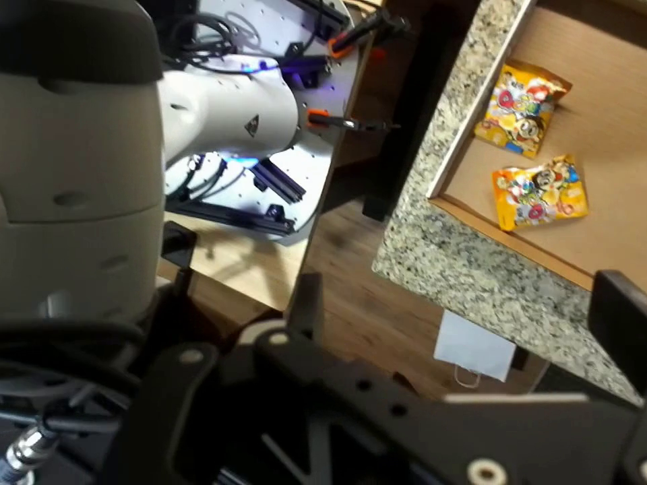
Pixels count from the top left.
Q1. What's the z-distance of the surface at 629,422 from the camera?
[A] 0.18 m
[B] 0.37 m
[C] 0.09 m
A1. C

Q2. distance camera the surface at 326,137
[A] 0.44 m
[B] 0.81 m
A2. B

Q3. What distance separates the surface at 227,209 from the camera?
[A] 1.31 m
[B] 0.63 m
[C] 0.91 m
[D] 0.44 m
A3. C

